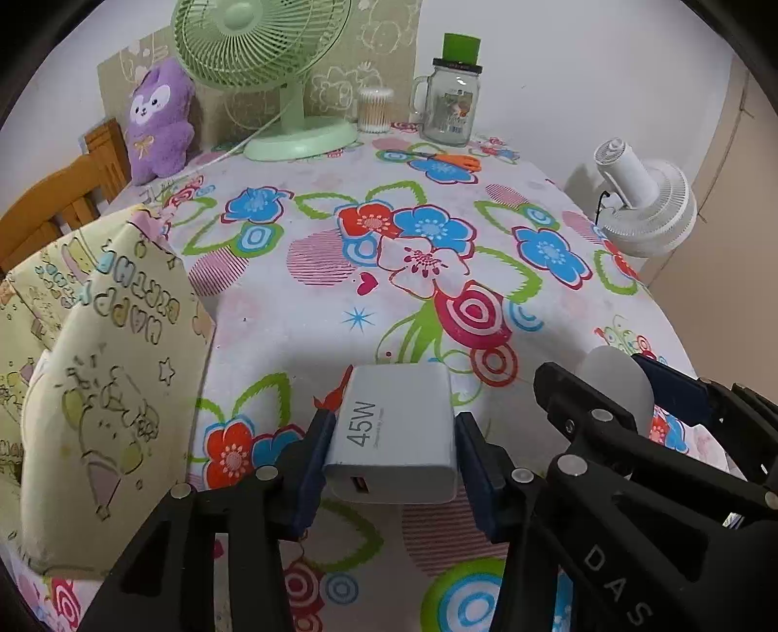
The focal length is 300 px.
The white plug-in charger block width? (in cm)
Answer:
about 4.1 cm
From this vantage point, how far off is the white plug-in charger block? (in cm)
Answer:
about 9.2 cm
